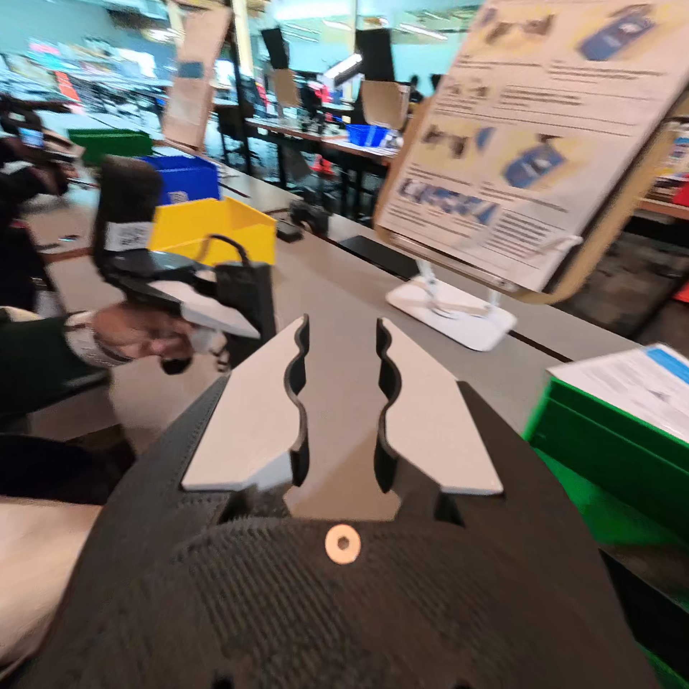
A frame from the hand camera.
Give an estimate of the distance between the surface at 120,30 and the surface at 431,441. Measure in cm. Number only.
714.9

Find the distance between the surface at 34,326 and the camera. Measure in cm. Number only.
31.6

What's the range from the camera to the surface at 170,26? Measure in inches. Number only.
177.2

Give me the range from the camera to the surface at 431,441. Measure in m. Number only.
0.073

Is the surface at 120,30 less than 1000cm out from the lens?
Yes.

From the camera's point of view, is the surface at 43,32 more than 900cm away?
No.

